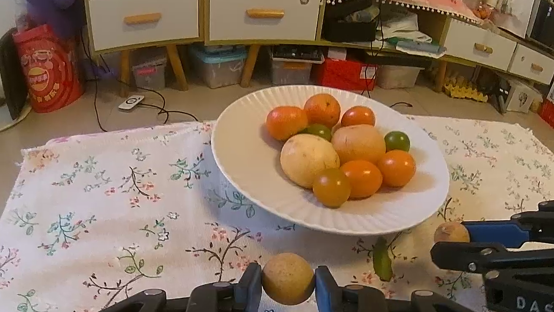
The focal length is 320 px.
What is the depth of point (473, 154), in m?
0.357
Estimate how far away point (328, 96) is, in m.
0.307
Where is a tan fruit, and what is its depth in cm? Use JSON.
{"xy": [289, 279], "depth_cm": 14.1}
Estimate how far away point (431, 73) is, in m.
1.354
